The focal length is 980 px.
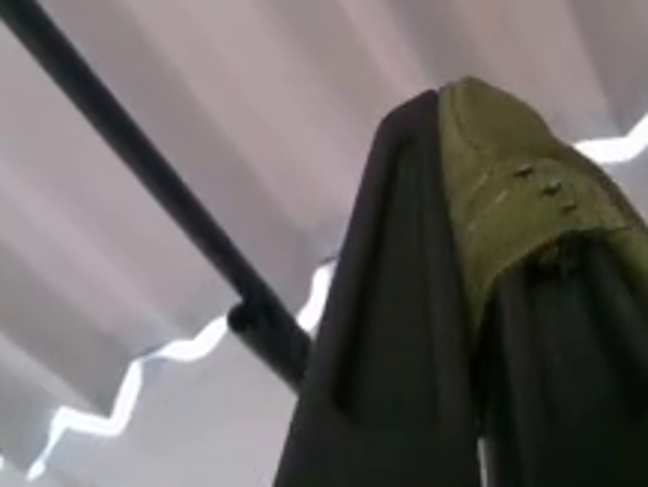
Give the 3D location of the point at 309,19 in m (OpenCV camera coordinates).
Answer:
(-0.019, -0.308, 1.315)

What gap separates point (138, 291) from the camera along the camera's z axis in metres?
1.619

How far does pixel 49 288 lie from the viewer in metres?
1.572

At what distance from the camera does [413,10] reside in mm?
1334

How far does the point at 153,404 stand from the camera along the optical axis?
1.721 meters

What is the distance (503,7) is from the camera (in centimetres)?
135.9

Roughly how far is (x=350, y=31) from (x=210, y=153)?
28.1cm

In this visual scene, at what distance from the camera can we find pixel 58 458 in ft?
5.722

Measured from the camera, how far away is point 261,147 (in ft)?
4.785

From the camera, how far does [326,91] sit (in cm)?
140.4

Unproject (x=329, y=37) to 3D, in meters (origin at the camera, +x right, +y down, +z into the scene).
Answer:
(0.010, -0.289, 1.342)

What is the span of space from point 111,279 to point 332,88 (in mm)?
486

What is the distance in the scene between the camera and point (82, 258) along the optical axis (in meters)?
1.545

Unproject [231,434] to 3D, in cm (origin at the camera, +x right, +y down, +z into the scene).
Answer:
(-14.5, 30.3, 160.6)

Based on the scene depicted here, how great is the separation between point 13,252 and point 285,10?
0.571 metres
